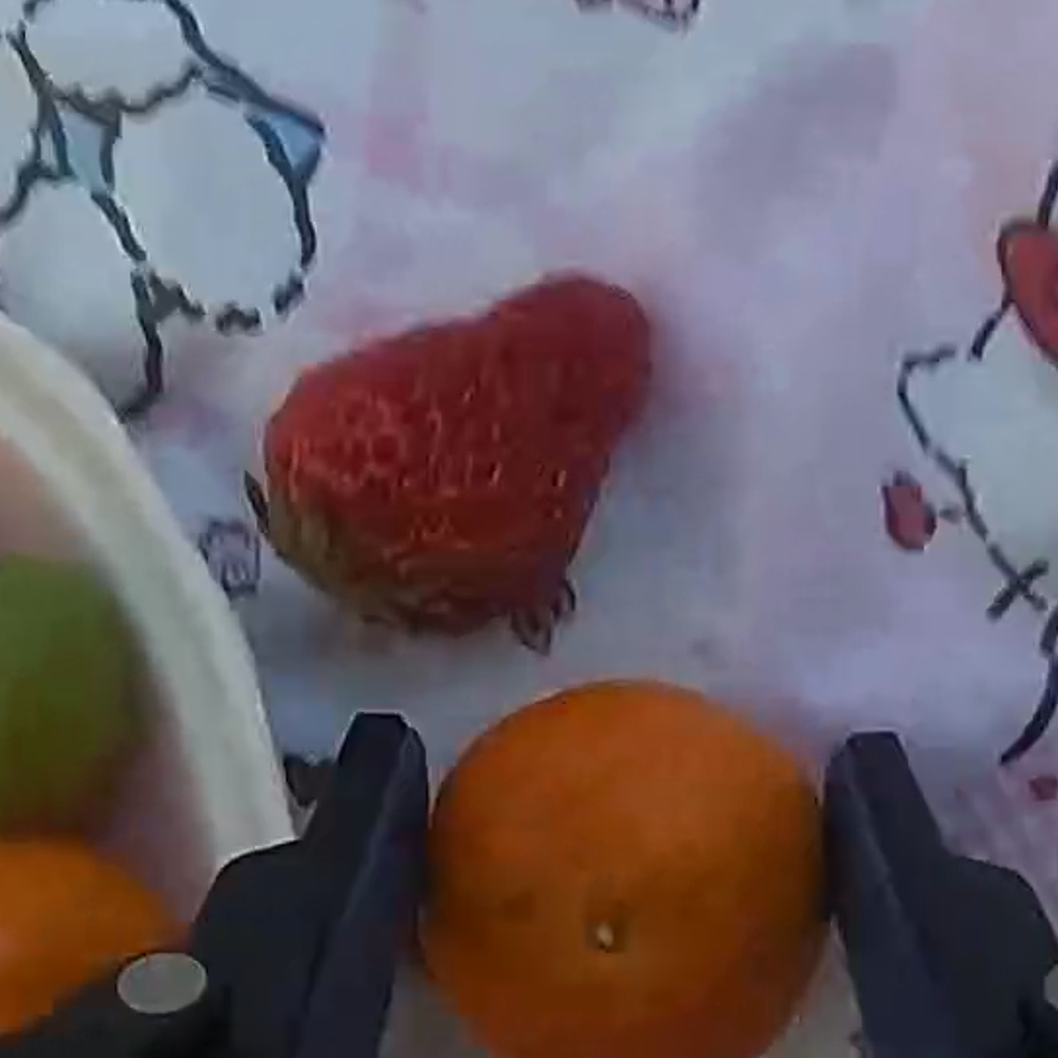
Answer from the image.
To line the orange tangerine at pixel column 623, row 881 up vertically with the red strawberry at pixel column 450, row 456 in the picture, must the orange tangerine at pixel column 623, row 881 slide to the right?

No

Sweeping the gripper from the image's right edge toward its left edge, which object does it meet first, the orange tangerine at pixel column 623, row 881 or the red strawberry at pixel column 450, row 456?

The orange tangerine

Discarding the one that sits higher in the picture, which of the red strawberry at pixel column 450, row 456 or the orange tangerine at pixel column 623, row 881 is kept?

The orange tangerine

